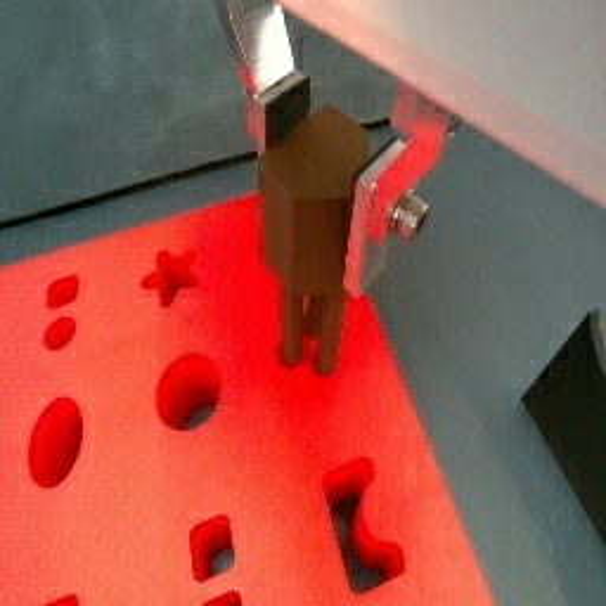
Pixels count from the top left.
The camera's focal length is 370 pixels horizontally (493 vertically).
Can you tell how far the point at x=256, y=308 is from the camera (cm)? -> 22.4 cm
How far is the point at x=152, y=524 from where the picture was taken (cm)? -> 16.9 cm
Which one is more distant from the lens: the point at x=446, y=540 or the point at x=548, y=297? -> the point at x=548, y=297
Looking at this photo, what's the depth of the point at x=221, y=510 (cm)? -> 17.2 cm
Tell me the distance from the viewpoint to the point at x=524, y=242. Measure in cm. -> 31.4 cm
